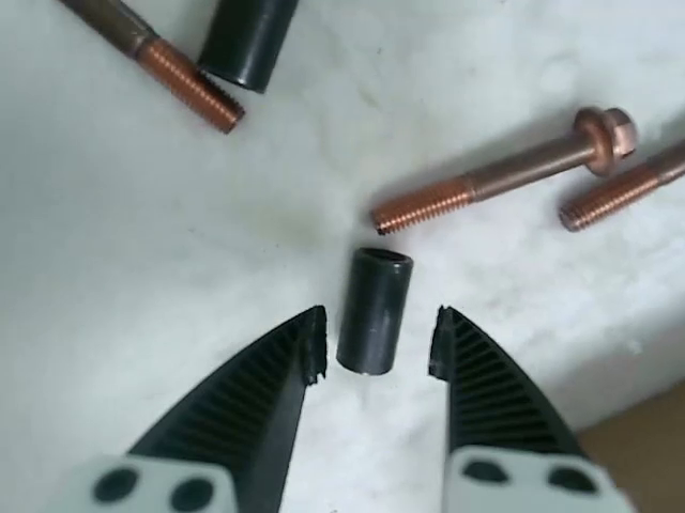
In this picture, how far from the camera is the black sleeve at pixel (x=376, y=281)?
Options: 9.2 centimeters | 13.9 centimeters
13.9 centimeters
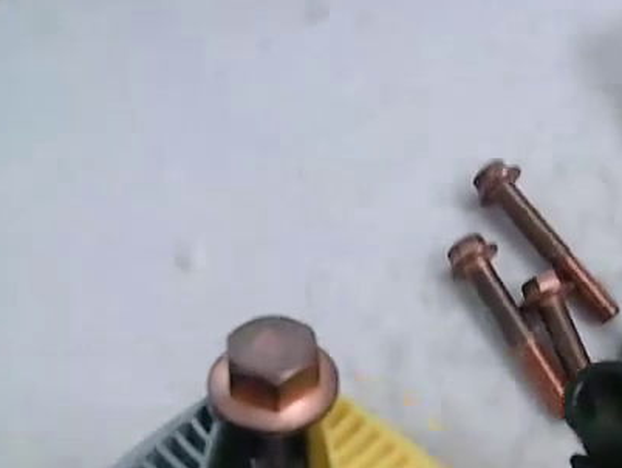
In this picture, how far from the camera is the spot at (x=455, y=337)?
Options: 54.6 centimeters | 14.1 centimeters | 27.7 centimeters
27.7 centimeters
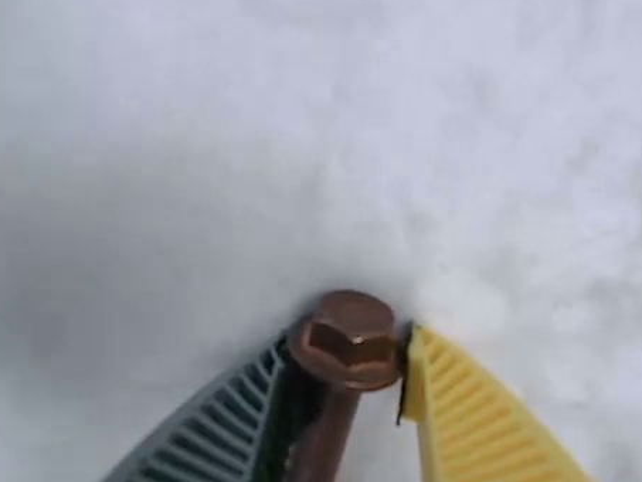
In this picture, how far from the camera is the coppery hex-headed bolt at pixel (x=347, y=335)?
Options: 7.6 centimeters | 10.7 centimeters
10.7 centimeters
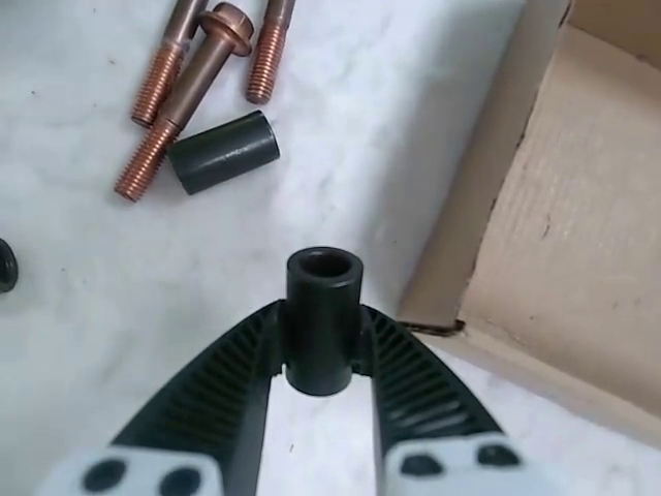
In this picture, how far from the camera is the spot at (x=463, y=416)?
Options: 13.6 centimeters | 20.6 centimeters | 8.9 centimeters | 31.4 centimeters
8.9 centimeters
